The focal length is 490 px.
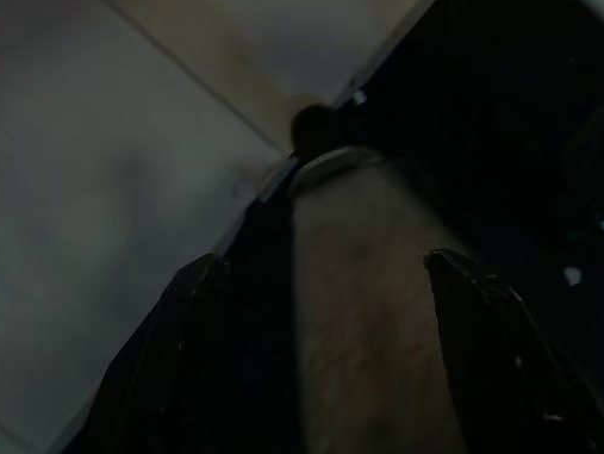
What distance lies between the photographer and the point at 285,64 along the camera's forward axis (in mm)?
632

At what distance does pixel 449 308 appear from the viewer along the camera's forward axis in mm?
101

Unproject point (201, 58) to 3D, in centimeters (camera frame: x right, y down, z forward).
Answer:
(-13.2, -22.2, 63.1)

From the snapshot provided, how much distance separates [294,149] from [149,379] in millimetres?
594

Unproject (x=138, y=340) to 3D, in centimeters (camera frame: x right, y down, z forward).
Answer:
(-2.7, 1.9, 8.0)

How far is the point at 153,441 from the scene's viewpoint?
0.065 meters

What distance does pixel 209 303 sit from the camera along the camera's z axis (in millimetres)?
92

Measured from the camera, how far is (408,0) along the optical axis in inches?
24.21

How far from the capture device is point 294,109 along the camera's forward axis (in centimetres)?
64.1

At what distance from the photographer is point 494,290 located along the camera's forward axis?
88mm

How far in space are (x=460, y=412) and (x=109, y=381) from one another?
0.212 ft

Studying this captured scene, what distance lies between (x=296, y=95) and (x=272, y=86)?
0.111ft

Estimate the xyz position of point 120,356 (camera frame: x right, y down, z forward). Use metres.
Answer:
(-0.029, 0.021, 0.078)

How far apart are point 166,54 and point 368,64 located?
0.878 feet

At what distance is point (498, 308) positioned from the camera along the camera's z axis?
0.084 m

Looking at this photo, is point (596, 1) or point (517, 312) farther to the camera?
point (596, 1)

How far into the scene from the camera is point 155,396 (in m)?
0.070

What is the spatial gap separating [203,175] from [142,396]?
61.0 centimetres

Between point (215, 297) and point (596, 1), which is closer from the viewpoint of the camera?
point (215, 297)

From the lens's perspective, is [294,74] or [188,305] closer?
[188,305]

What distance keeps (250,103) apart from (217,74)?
2.27 inches
